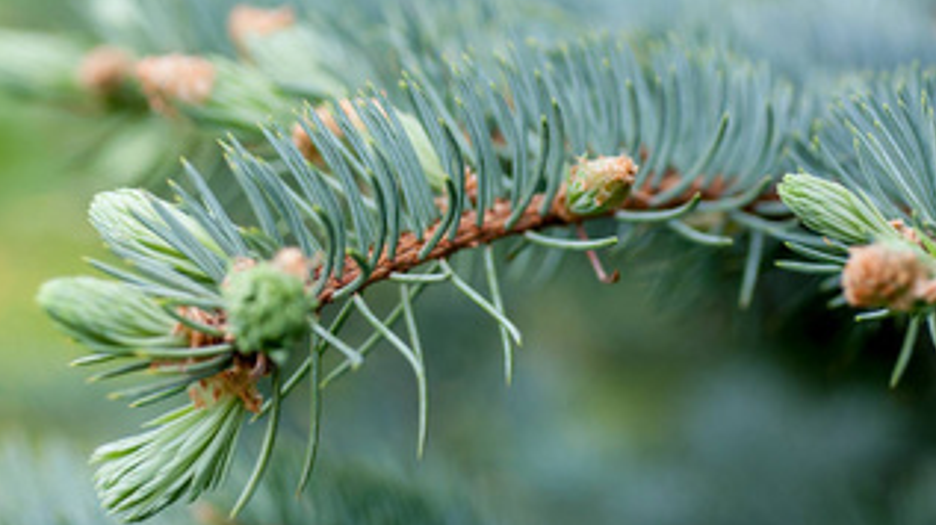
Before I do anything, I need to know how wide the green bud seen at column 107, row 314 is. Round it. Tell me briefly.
The green bud seen at column 107, row 314 has a width of 0.01 meters.
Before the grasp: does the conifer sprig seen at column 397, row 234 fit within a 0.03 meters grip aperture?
No.
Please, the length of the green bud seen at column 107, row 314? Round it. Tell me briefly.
Tip to tip, the green bud seen at column 107, row 314 measures about 0.02 meters.
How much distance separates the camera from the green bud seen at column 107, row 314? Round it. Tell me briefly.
The green bud seen at column 107, row 314 lies at roughly 0.26 meters from the camera.
